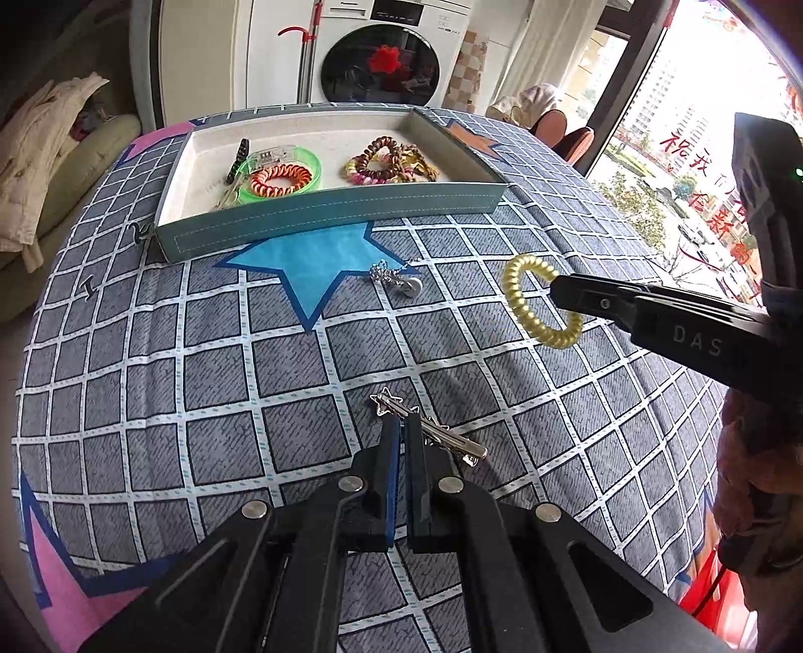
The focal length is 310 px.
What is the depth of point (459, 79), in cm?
102.4
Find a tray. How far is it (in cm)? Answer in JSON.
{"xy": [332, 132], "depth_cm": 31.5}
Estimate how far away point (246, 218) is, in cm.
17.5
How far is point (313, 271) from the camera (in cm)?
19.2
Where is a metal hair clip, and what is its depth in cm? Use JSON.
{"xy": [380, 273], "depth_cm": 19.7}
